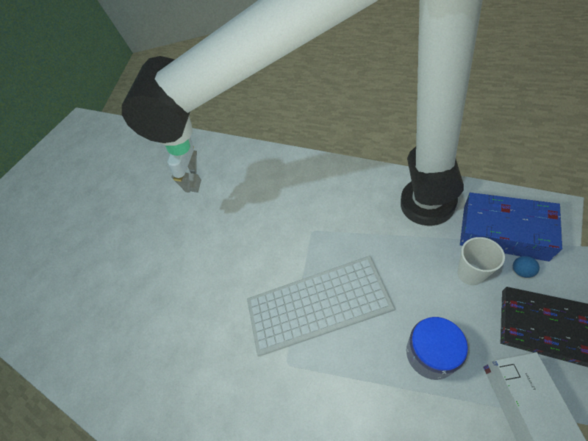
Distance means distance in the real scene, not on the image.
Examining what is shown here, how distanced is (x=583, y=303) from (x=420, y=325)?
308 mm

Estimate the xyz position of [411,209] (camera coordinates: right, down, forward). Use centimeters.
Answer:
(27.4, -2.5, 72.6)

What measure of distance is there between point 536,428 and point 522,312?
19.1 centimetres

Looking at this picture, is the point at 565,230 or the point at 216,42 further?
the point at 565,230

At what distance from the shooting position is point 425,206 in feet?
2.345

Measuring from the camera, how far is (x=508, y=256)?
25.72 inches

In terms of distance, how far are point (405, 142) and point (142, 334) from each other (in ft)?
6.283

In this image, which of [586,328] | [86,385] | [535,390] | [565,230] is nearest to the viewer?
[535,390]

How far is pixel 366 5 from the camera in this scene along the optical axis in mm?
378

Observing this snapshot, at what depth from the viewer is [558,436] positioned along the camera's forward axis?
0.437 metres

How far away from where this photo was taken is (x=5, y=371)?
6.130 feet

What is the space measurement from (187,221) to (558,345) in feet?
2.873

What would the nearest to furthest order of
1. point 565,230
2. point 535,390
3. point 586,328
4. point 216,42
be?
point 216,42
point 535,390
point 586,328
point 565,230

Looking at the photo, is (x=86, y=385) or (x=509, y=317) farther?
(x=86, y=385)

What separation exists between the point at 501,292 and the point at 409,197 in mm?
272

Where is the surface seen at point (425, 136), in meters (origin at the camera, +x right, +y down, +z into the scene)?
(0.232, -0.148, 0.549)

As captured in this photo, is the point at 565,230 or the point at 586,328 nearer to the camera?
the point at 586,328

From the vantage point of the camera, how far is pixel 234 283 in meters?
0.770

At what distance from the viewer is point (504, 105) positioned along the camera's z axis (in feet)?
6.793

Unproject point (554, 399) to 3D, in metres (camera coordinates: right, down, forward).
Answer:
(0.382, 0.263, 0.459)

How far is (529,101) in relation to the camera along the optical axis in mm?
2039

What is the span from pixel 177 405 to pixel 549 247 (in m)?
0.800

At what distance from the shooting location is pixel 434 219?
2.310 ft
